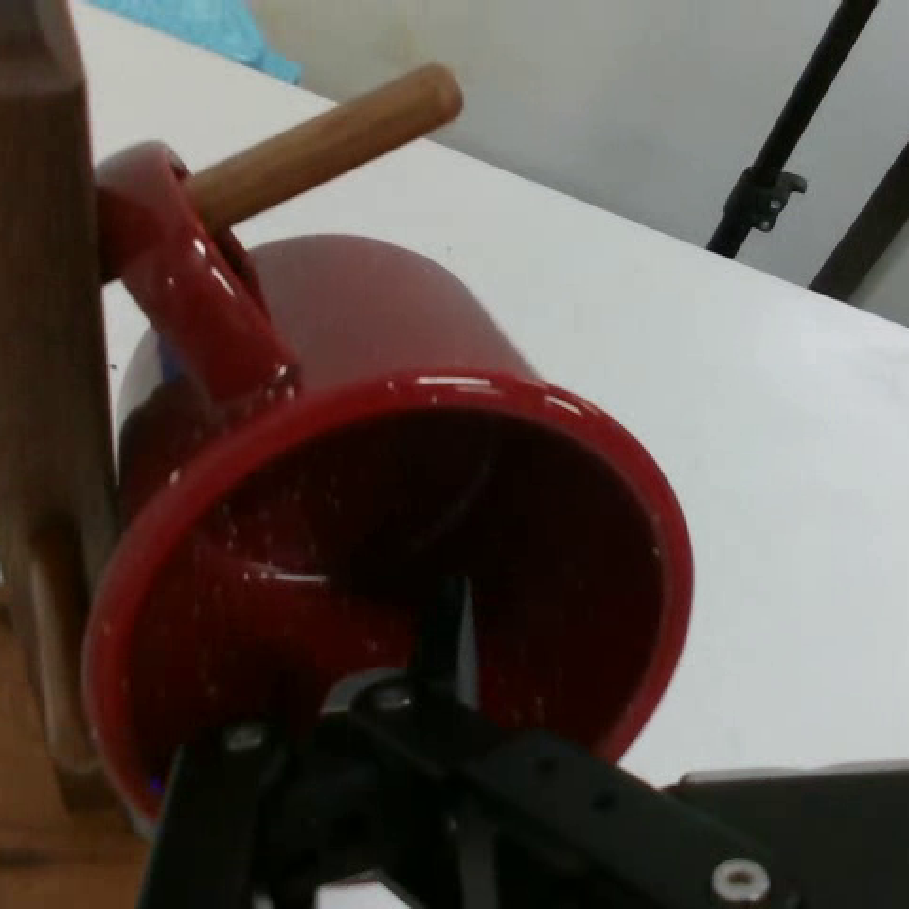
Along whichever side is longest, how long is the peg in inches? Digits only.
1.7
